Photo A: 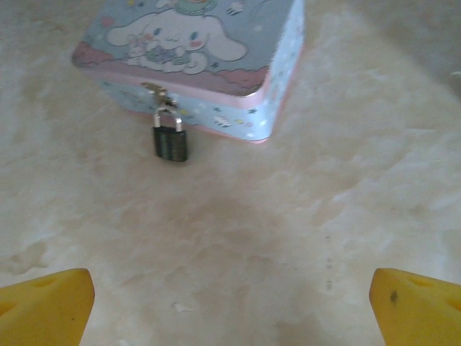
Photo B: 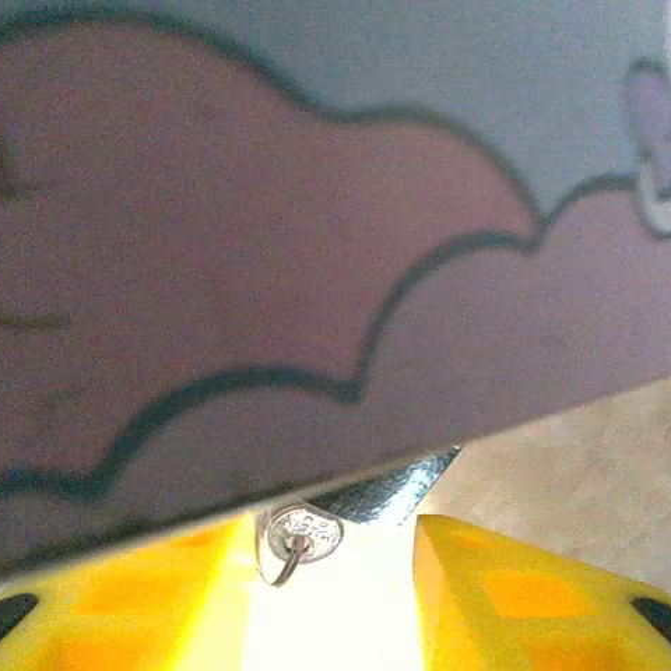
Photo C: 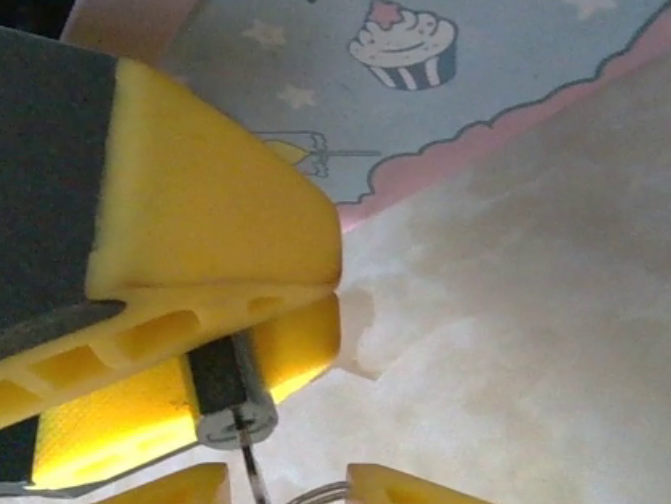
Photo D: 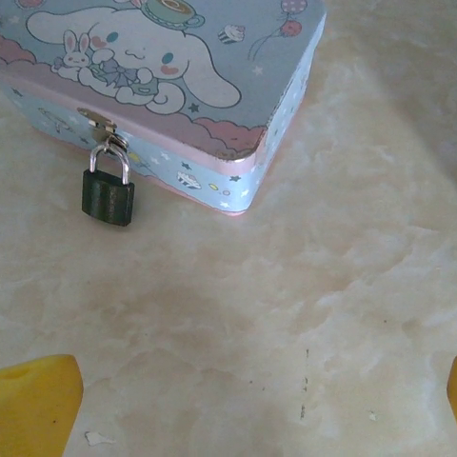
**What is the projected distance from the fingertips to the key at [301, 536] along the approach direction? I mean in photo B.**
1.7 cm

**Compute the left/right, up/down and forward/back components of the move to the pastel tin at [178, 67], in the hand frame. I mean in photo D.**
4.6 cm left, 6.5 cm up, 15.2 cm forward

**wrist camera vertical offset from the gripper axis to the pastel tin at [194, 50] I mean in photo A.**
6.5 cm up

